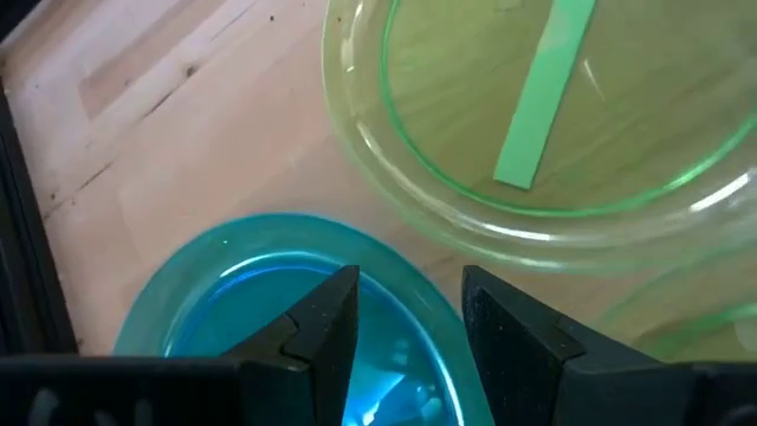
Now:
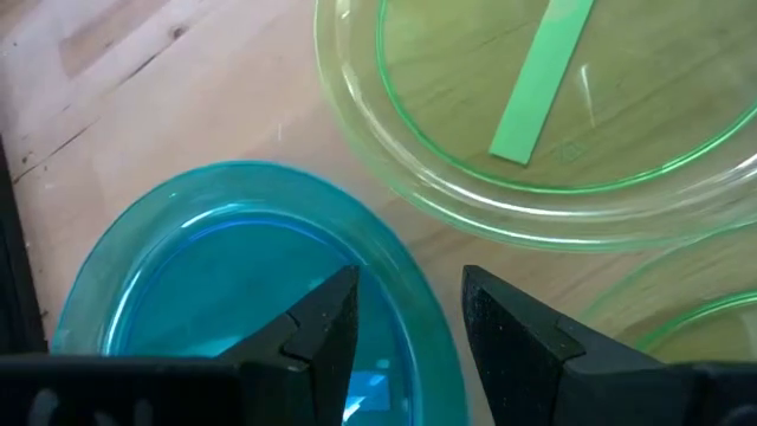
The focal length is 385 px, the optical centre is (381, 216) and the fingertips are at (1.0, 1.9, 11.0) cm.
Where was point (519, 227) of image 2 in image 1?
[524, 252]
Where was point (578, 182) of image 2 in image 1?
[580, 204]
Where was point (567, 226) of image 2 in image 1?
[571, 248]
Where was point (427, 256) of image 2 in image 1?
[441, 277]
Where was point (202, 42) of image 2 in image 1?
[215, 79]
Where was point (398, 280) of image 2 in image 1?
[417, 301]
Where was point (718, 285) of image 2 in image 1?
[721, 299]
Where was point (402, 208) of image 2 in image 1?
[411, 235]
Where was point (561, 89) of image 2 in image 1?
[558, 114]
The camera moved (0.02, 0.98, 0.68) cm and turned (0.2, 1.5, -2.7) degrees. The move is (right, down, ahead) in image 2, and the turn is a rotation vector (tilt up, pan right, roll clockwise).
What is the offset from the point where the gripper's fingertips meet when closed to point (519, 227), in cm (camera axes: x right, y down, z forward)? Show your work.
In image 1: (524, 252)
Lens distortion: small
Corrected for the turn = (524, 252) rotated by (-0.2, -1.5, 2.7) degrees = (511, 259)
Parallax in y = 259 - 227 = 32 px
Pixels from centre = 259 - 216 = 43 px
Depth = (focal length * move down - pixels from centre * move ahead) / parallax = (385 * 0.98 - 43 * 0.68) / 32 = (377.3 - 29.24) / 32 = 348.06 / 32 = 10.9 cm
Right of the camera = (x - centre x) * depth / focal length = (519 - 381) * 10.9 / 385 = 3.9 cm
Down from the camera = (y - centre y) * depth / focal length = (227 - 216) * 10.9 / 385 = 0.3 cm
From the fingertips = (right, down, depth) - fingertips = (3.9, 0.3, 10.9) - (1.0, 1.9, 11.0) = (2.9, -1.6, -0.1) cm
Between the fingers? maybe
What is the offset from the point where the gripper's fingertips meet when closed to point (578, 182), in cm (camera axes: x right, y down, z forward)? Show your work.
In image 1: (580, 204)
Lens distortion: small
Corrected for the turn = (580, 204) rotated by (-0.2, -1.5, 2.7) degrees = (568, 215)
Parallax in y = 215 - 182 = 33 px
Pixels from centre = 215 - 216 = -1 px
Depth = (focal length * move down - pixels from centre * move ahead) / parallax = (385 * 0.98 - (-1) * 0.68) / 33 = (377.3 - (-0.68)) / 33 = 377.98 / 33 = 11.5 cm
Right of the camera = (x - centre x) * depth / focal length = (578 - 381) * 11.5 / 385 = 5.9 cm
Down from the camera = (y - centre y) * depth / focal length = (182 - 216) * 11.5 / 385 = -1.0 cm
From the fingertips = (right, down, depth) - fingertips = (5.9, -1.0, 11.5) - (1.0, 1.9, 11.0) = (4.9, -2.9, 0.5) cm
Between the fingers? no
